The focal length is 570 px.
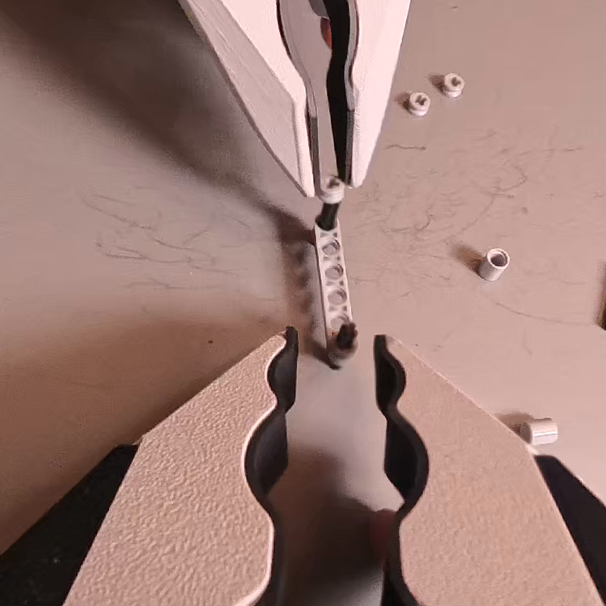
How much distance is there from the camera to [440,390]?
0.11m

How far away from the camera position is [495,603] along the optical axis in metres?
0.06

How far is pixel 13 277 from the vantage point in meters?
0.17

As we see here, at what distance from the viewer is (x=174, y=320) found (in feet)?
0.55

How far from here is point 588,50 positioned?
237mm

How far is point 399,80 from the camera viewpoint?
220mm
